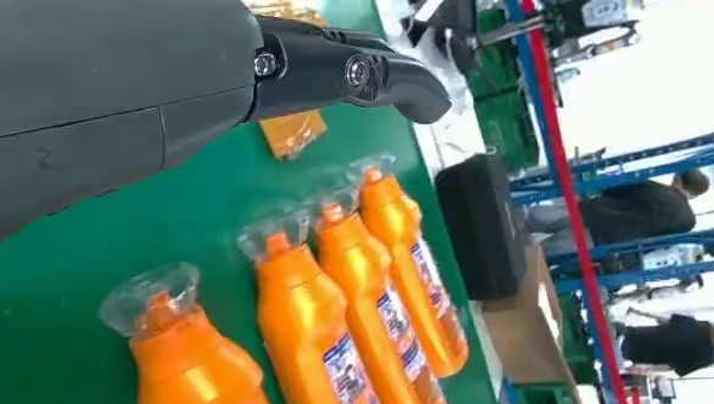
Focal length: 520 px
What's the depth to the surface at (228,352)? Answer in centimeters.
32.2 centimeters

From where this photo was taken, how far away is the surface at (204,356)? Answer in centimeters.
30.8 centimeters

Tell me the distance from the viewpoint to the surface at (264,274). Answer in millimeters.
419 millimeters

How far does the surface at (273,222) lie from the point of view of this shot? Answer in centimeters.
45.6 centimeters

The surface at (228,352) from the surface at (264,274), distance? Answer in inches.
4.1 inches

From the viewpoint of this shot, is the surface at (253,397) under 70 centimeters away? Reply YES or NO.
YES

